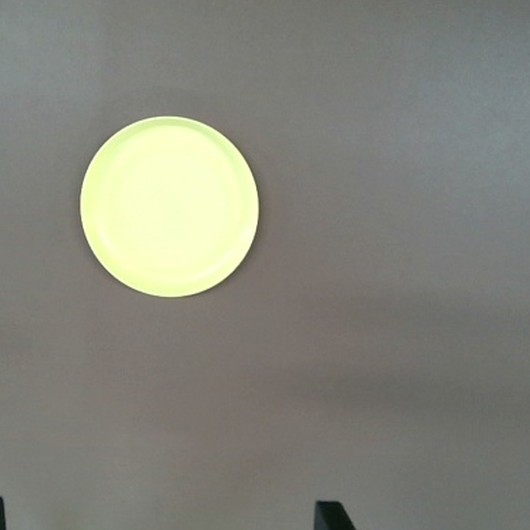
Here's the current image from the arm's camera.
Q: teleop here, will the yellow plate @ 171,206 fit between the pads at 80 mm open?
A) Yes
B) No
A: B) No
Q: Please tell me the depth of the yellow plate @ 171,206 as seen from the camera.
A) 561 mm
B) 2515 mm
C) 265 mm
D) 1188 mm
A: A) 561 mm
